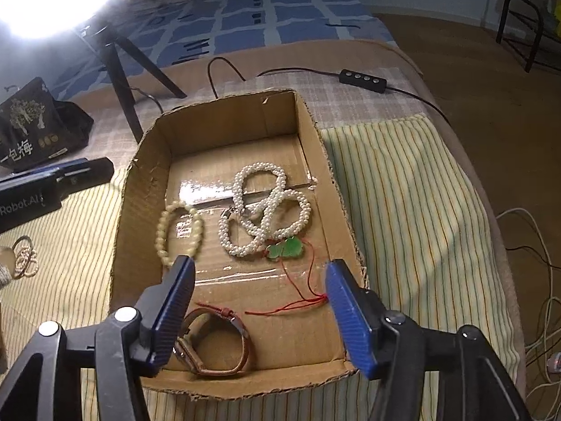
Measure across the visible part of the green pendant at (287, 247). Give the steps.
Physical size ≈ 3.4 cm
Edge pixels: (265, 250), (304, 246)
Size in the image = √((304 − 265)² + (250 − 246)²) = 39 px
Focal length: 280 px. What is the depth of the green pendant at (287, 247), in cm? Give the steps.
Distance from the camera = focal length × physical size / size in the image = 280 × 3.4 / 39 = 24.4 cm
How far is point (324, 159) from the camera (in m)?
0.219
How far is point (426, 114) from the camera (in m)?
0.305
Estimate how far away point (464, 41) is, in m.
1.054
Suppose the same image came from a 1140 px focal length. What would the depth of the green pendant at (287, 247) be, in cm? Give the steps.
Distance from the camera = focal length × physical size / size in the image = 1140 × 3.4 / 39 = 99.4 cm
